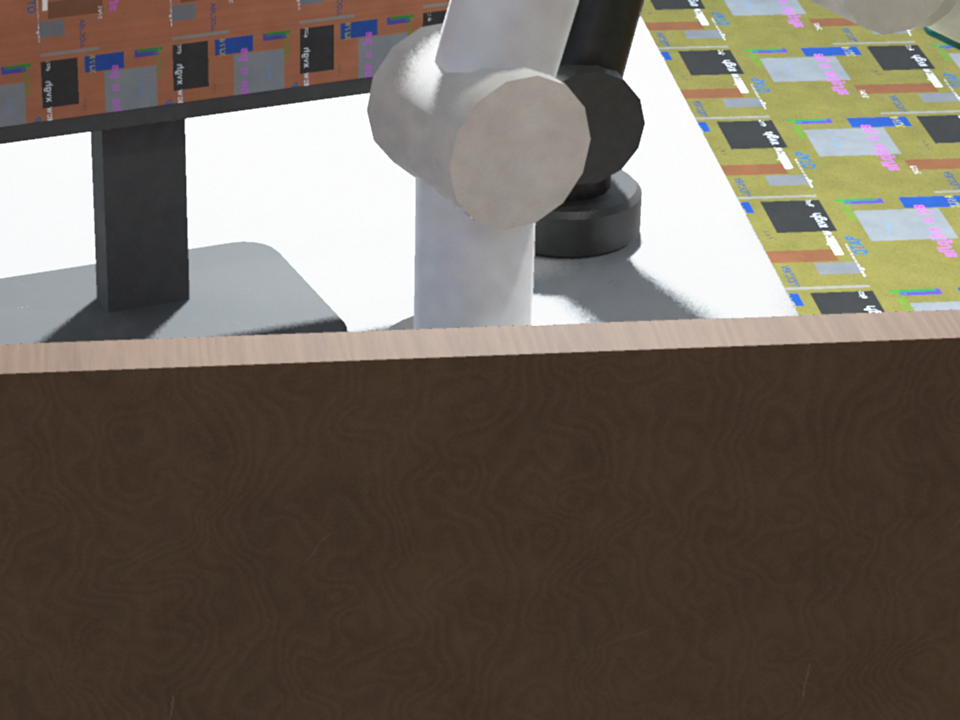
the spot at column 395, row 255 distance from viewpoint (m): 2.02
measured depth of the spot at column 437, row 308 (m): 1.77
real distance the spot at column 437, row 308 to the spot at column 818, row 265 (m): 2.11
